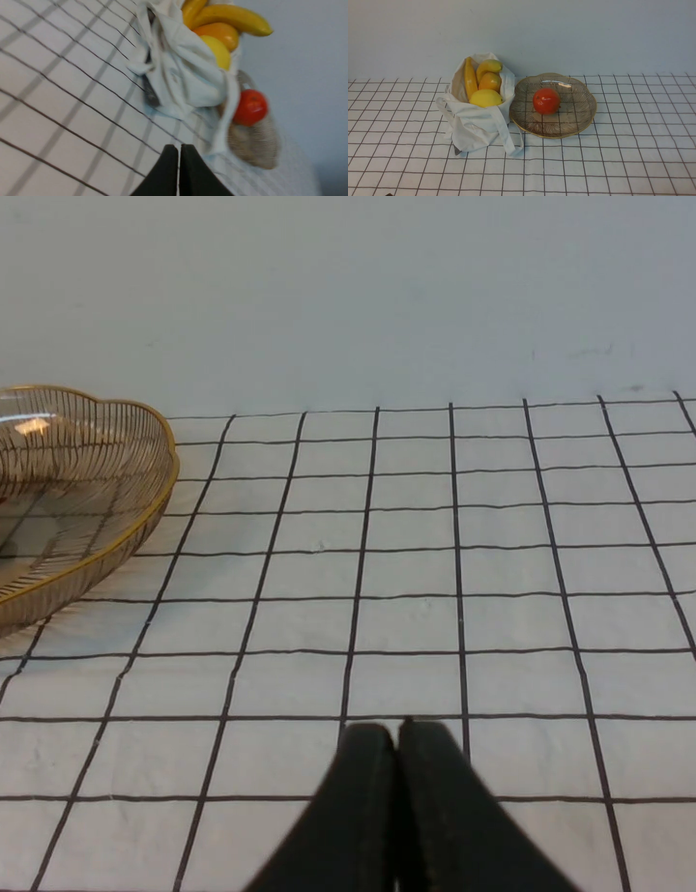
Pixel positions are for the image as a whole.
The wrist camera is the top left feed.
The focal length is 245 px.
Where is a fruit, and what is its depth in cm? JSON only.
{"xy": [220, 52], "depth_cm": 39.7}
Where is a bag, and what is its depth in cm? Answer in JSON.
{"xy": [184, 73], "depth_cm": 37.5}
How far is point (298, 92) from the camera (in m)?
0.680
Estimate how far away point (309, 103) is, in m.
0.701
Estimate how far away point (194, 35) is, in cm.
35.8
